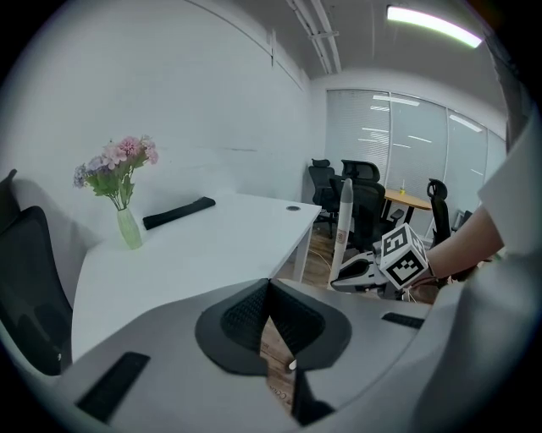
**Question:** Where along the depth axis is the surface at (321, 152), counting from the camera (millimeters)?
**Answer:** Approx. 2045 mm.

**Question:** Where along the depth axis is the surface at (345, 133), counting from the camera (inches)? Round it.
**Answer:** Approx. 69 in.

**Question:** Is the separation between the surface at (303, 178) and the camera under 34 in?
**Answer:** Nope.

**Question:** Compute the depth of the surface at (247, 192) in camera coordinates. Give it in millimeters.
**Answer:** Approx. 1015 mm.

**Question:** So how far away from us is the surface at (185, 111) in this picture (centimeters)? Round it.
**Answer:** Approx. 45 cm.

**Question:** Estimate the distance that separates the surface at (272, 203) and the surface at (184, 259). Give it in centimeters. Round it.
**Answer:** Approx. 50 cm.

